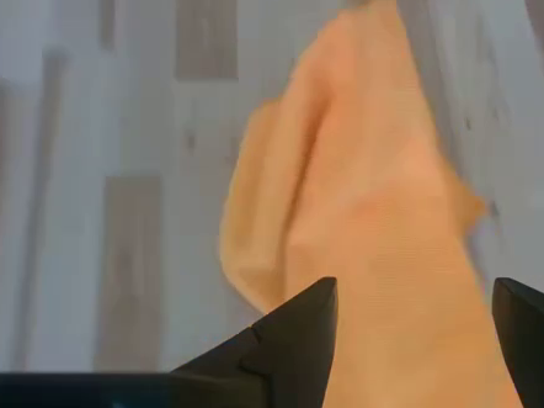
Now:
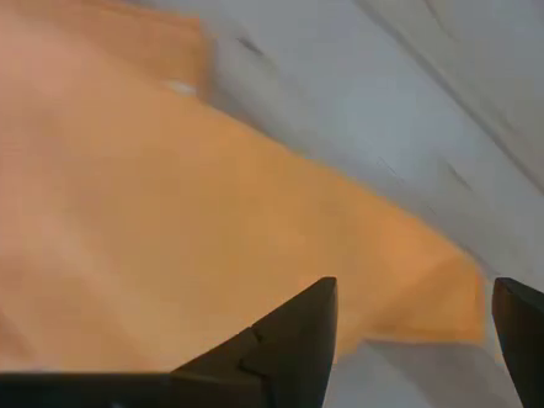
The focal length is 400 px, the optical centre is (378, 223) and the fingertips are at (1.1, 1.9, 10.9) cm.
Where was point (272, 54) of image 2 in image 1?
[504, 217]
